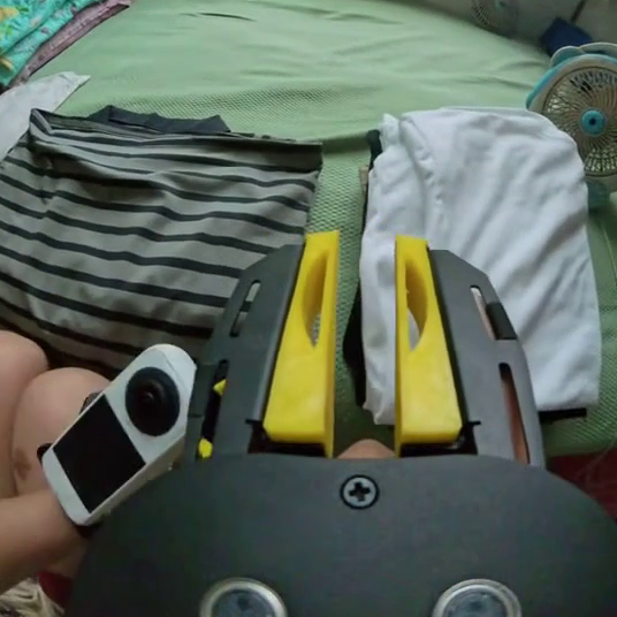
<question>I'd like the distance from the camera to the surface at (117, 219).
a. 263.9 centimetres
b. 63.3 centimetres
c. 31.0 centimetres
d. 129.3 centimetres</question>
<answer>c. 31.0 centimetres</answer>
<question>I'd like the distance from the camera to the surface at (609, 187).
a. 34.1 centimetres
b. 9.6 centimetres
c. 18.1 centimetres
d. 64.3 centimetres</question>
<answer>a. 34.1 centimetres</answer>
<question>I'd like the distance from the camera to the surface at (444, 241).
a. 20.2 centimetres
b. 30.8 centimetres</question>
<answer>a. 20.2 centimetres</answer>
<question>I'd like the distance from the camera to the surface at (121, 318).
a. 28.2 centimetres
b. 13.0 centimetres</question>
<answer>a. 28.2 centimetres</answer>
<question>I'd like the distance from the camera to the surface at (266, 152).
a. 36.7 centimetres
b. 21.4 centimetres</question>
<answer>a. 36.7 centimetres</answer>
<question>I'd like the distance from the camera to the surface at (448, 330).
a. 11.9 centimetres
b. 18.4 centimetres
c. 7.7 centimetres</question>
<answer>c. 7.7 centimetres</answer>
